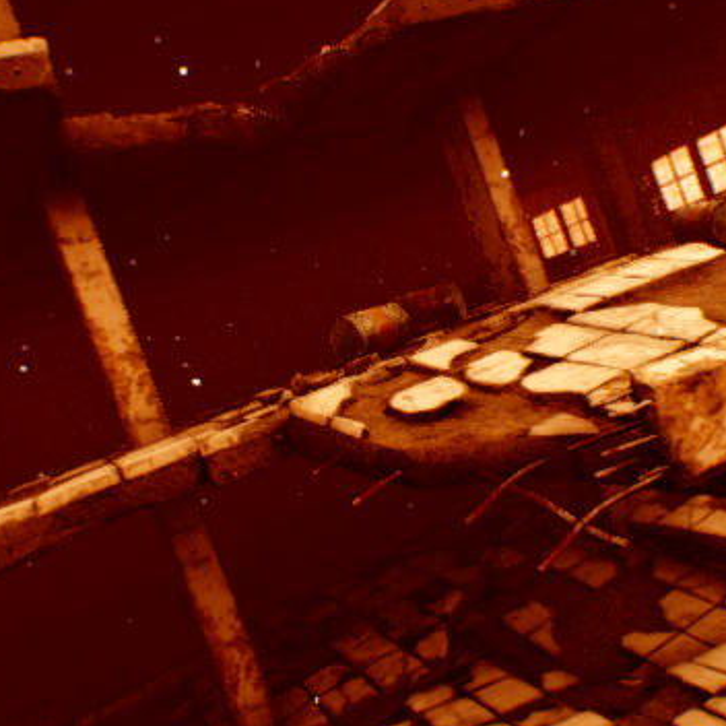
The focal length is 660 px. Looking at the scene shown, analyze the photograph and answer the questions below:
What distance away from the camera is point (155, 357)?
1395cm

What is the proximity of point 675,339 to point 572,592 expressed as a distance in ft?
15.4

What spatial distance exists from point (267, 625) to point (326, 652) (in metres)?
1.57

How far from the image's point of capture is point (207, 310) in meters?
14.5

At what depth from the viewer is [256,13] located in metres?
10.3

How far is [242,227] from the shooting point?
10733 millimetres

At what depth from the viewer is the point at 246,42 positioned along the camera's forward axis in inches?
435

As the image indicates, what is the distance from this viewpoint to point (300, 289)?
15.4m

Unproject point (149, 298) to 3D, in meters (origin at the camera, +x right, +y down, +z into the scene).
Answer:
(-4.63, -1.40, 14.01)

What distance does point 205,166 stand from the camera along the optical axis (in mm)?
7078

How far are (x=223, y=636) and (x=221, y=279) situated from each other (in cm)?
958

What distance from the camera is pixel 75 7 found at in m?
8.50

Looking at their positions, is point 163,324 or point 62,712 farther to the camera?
point 163,324

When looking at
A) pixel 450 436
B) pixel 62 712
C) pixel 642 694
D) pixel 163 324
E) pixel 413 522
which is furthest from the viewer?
pixel 163 324

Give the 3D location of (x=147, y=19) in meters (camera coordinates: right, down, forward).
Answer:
(-3.15, -5.00, 9.40)

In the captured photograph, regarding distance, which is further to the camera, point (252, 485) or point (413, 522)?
point (252, 485)

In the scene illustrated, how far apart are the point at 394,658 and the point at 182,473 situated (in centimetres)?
390

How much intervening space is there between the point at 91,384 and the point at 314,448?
10283 millimetres

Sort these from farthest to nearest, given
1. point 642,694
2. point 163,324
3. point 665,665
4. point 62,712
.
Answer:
1. point 163,324
2. point 62,712
3. point 665,665
4. point 642,694

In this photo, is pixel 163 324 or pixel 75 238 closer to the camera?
pixel 75 238

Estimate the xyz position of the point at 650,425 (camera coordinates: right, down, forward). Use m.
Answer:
(1.09, 0.24, 2.58)

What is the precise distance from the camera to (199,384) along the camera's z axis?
14.3 meters

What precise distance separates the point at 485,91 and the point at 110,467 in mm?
6625
